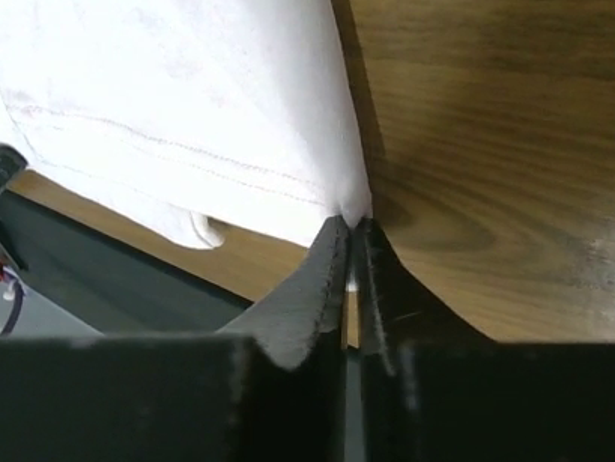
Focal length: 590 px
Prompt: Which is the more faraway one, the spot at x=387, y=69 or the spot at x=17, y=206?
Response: spot at x=17, y=206

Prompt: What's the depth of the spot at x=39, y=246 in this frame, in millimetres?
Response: 368

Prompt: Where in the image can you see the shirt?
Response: x=155, y=15

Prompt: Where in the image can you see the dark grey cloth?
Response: Not in this picture

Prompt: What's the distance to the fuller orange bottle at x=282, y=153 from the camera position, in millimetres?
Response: Fuller orange bottle not found

